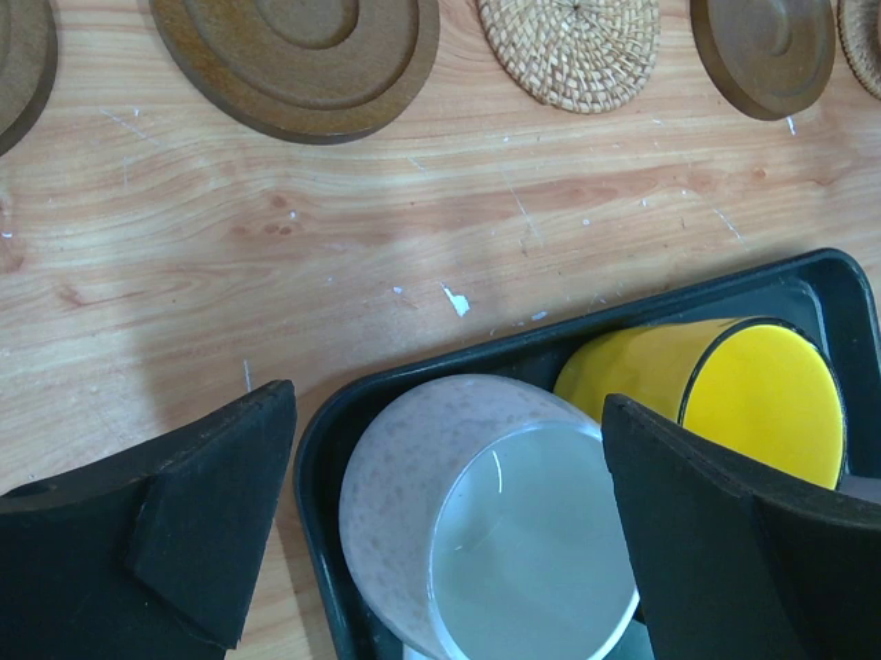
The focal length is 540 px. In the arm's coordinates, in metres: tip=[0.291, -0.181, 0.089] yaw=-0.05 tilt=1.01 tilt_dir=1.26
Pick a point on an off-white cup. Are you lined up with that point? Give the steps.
Off-white cup: pixel (485, 546)
Where the gripper would land if lowered straight down: (414, 397)
Offset right in the picture ~ 0.045 m
Offset up in the picture ~ -0.061 m
Picture right, in the arm's axes = (cos(yaw), sin(yaw)) = (cos(-0.05), sin(-0.05)) = (0.999, -0.050)
Picture up, in the arm's axes = (-sin(yaw), cos(yaw)) = (0.050, 0.999)
Move = offset right * picture right + offset up * picture up = 0.045 * (0.999, -0.050) + (-0.061) * (0.050, 0.999) = (0.042, -0.063) m
Goal = tip + move = (0.291, -0.181) + (0.042, -0.063) = (0.333, -0.244) m
Length of the move = sqrt(0.042**2 + (-0.063)**2) = 0.076 m
Lined up (within 0.02 m)? 0.076 >= 0.02, so no
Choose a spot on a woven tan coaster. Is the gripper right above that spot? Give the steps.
Woven tan coaster: pixel (580, 54)
Where the gripper would land if lowered straight down: (414, 397)
Offset right in the picture ~ 0.093 m
Offset up in the picture ~ 0.166 m
Picture right, in the arm's axes = (cos(yaw), sin(yaw)) = (cos(-0.05), sin(-0.05)) = (0.999, -0.050)
Picture up, in the arm's axes = (-sin(yaw), cos(yaw)) = (0.050, 0.999)
Move = offset right * picture right + offset up * picture up = 0.093 * (0.999, -0.050) + 0.166 * (0.050, 0.999) = (0.101, 0.161) m
Goal = tip + move = (0.291, -0.181) + (0.101, 0.161) = (0.392, -0.020) m
Length of the move = sqrt(0.101**2 + 0.161**2) = 0.190 m
Lined up (within 0.02 m)? 0.190 >= 0.02, so no
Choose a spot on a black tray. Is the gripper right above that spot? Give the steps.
Black tray: pixel (815, 289)
Where the gripper would land if lowered straight down: (414, 397)
Offset right in the picture ~ 0.275 m
Offset up in the picture ~ 0.068 m
Picture right, in the arm's axes = (cos(yaw), sin(yaw)) = (cos(-0.05), sin(-0.05)) = (0.999, -0.050)
Picture up, in the arm's axes = (-sin(yaw), cos(yaw)) = (0.050, 0.999)
Move = offset right * picture right + offset up * picture up = 0.275 * (0.999, -0.050) + 0.068 * (0.050, 0.999) = (0.278, 0.054) m
Goal = tip + move = (0.291, -0.181) + (0.278, 0.054) = (0.569, -0.127) m
Length of the move = sqrt(0.278**2 + 0.054**2) = 0.283 m
Lined up (within 0.02 m)? 0.283 >= 0.02, so no
